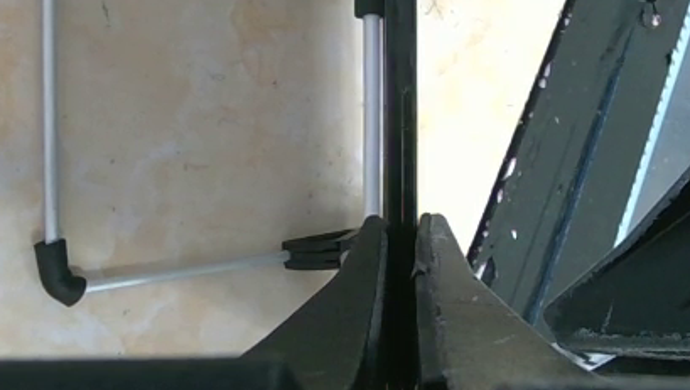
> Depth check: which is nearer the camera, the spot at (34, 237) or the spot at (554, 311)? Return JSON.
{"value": "spot at (554, 311)"}
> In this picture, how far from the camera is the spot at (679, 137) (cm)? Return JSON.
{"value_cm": 52.6}
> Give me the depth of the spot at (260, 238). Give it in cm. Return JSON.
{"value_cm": 33.0}
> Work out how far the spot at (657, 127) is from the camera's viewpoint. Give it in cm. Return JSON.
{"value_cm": 50.8}
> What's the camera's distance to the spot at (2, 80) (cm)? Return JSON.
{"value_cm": 26.4}
